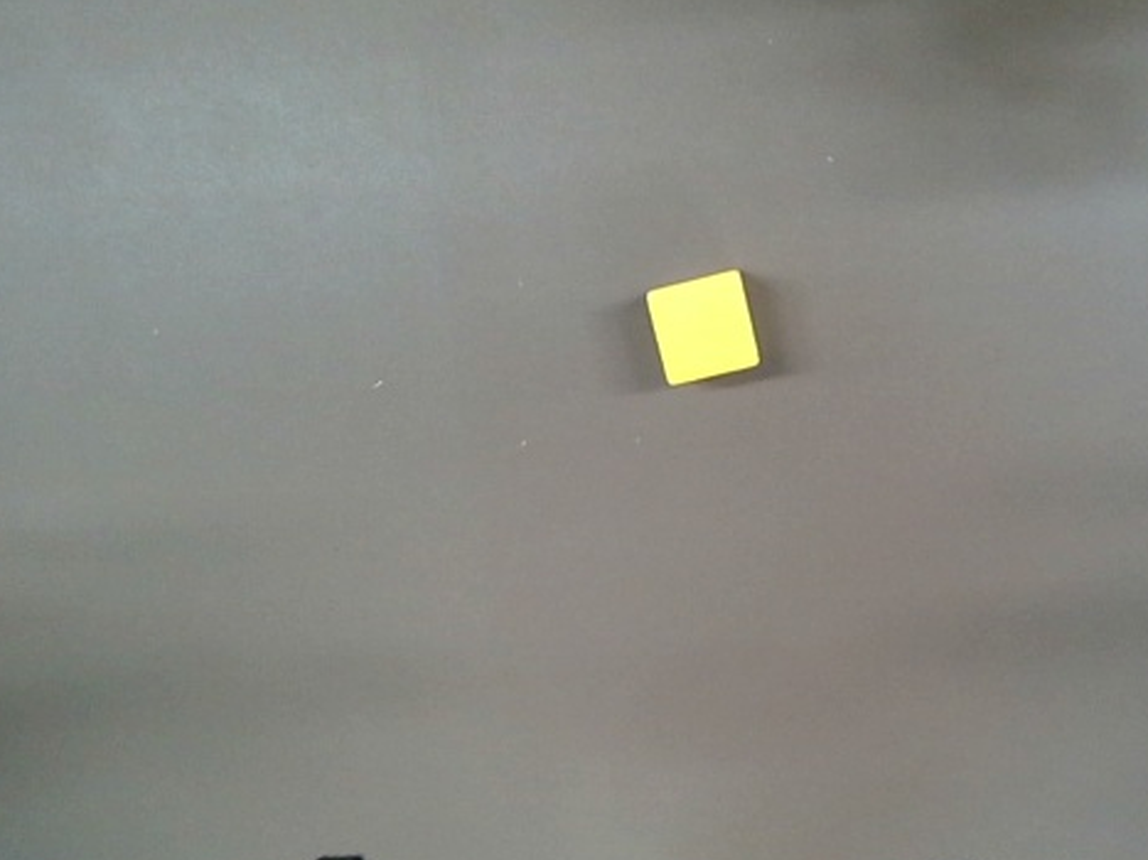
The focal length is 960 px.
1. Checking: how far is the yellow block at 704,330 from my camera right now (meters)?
0.494m.
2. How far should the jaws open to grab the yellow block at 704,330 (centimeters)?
5.0cm.
